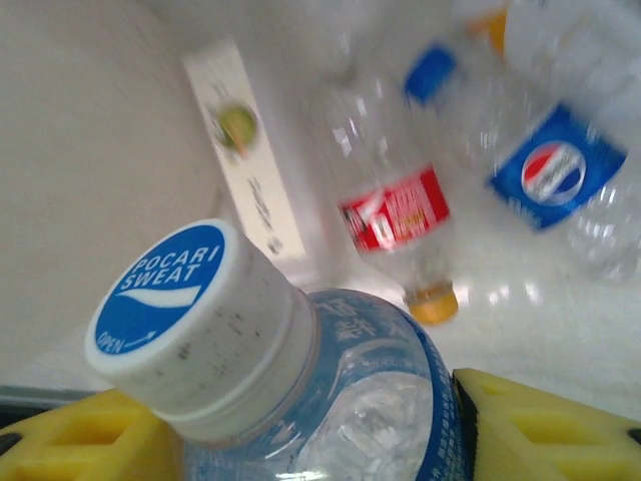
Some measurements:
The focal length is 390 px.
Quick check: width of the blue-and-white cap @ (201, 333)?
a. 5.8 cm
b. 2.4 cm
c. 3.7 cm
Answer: c. 3.7 cm
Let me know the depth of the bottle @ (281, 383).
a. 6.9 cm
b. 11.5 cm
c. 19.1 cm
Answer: a. 6.9 cm
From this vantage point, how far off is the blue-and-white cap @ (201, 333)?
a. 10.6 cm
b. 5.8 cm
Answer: b. 5.8 cm
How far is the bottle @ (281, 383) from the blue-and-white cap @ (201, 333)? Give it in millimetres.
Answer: 19 mm
